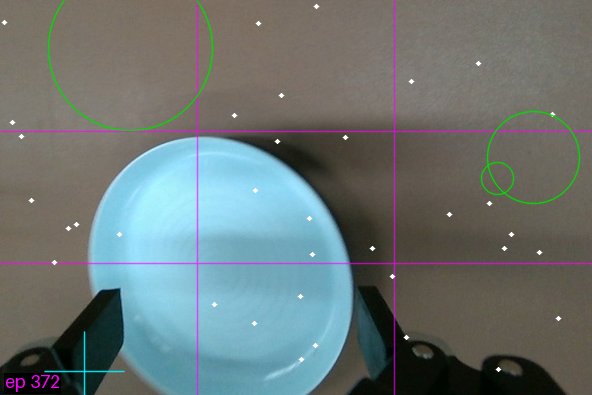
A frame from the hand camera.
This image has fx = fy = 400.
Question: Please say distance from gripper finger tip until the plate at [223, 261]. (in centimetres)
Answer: 11.5 cm.

